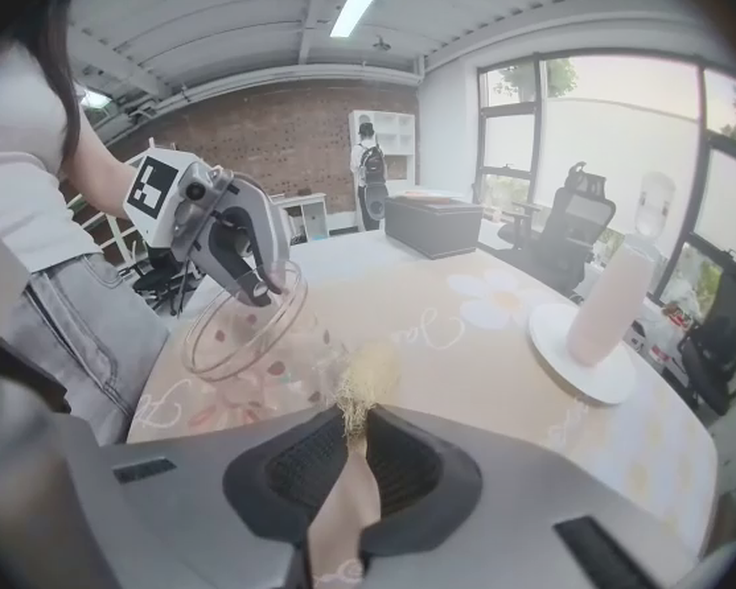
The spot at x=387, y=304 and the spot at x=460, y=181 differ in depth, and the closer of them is the spot at x=387, y=304.
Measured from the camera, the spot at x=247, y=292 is 15.4 cm away.
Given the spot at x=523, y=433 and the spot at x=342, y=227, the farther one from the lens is the spot at x=342, y=227.
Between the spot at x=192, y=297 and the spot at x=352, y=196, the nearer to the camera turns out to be the spot at x=192, y=297.
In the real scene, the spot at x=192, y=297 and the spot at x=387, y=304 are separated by 36.7 cm, point to point.
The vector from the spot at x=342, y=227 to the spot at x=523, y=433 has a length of 346.4 cm.
